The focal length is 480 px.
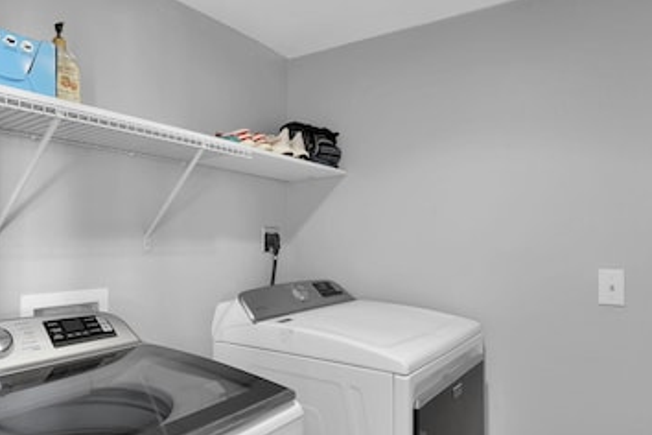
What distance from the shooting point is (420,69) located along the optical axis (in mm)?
2356

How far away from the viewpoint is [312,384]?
63.8 inches

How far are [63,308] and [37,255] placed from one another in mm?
193

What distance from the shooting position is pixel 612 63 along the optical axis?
6.43 ft

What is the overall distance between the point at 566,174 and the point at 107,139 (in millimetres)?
1754

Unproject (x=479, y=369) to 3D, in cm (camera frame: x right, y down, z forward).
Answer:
(62, 63, 201)

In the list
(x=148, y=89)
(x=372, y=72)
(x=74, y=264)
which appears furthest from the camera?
(x=372, y=72)

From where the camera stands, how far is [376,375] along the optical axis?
149 cm

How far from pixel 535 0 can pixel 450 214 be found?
3.12ft

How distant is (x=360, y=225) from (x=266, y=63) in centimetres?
100

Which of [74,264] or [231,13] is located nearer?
[74,264]

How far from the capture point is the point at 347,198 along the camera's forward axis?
2503mm

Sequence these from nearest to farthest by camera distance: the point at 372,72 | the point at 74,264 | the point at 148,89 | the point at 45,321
1. the point at 45,321
2. the point at 74,264
3. the point at 148,89
4. the point at 372,72

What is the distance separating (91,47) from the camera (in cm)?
168

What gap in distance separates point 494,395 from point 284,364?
1.00 metres

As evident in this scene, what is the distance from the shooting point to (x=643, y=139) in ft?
6.21

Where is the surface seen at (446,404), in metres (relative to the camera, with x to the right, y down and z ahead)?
(0.41, 0.65, 1.69)

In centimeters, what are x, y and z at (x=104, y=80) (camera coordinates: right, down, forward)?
(-82, -50, 171)

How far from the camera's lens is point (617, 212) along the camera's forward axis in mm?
1925

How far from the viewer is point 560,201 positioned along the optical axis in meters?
2.02

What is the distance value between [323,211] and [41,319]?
1522mm

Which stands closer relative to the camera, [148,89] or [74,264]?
[74,264]

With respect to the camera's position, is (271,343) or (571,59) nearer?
(271,343)
